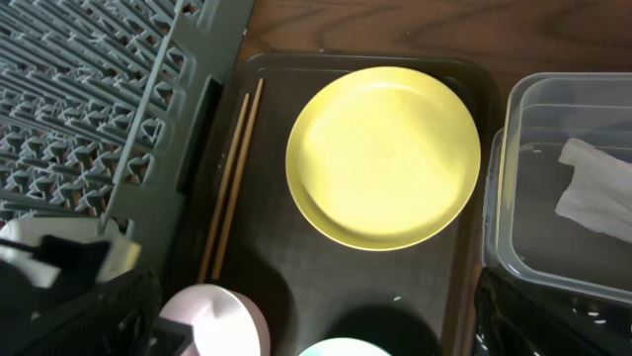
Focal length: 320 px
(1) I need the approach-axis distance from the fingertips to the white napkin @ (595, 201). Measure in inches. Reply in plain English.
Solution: Looking down the gripper's axis, the fingertips are behind the white napkin @ (595, 201) by 5.8 inches.
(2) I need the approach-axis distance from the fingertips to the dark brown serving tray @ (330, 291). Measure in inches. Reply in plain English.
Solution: Looking down the gripper's axis, the fingertips are behind the dark brown serving tray @ (330, 291) by 6.5 inches.
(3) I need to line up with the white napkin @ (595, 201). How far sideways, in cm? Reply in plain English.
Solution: The side-to-side move that centers the gripper on the white napkin @ (595, 201) is 22.0 centimetres to the right.
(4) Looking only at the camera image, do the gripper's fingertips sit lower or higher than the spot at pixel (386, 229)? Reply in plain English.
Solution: The gripper's fingertips are lower in the camera image.
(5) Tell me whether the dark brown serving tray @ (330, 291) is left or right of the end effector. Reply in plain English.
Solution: To center on the dark brown serving tray @ (330, 291), the arm must translate right.
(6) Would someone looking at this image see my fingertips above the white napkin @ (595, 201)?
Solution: No.
